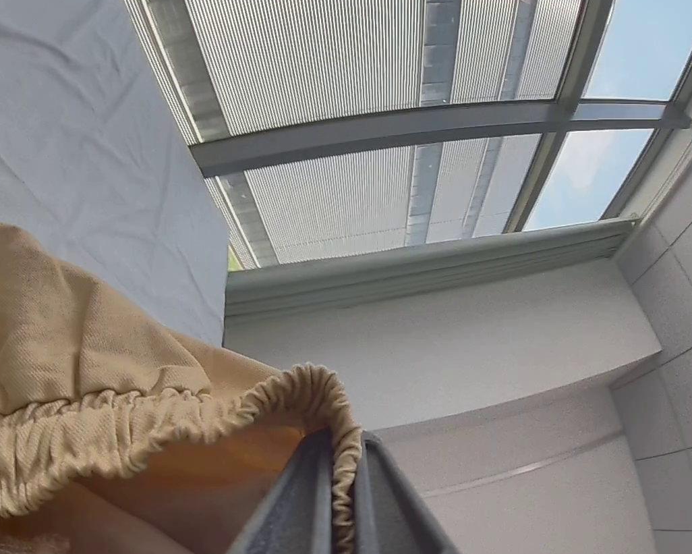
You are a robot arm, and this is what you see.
Quick one: depth of pixel (407, 136)? Report lengths in m. No need to be exact.
Answer: Approx. 1.3 m.
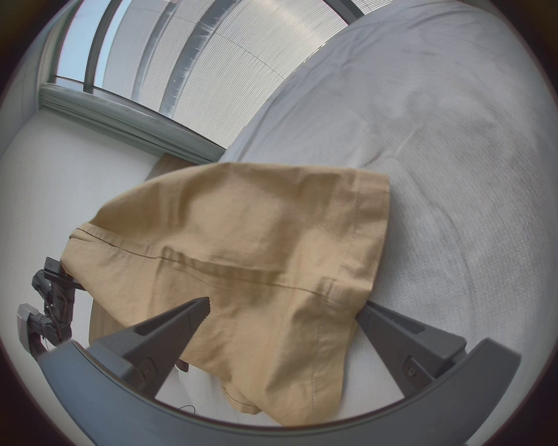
Quick one: depth of pixel (166, 102)? Report lengths in m. No need to be exact.
Answer: Approx. 0.8 m.
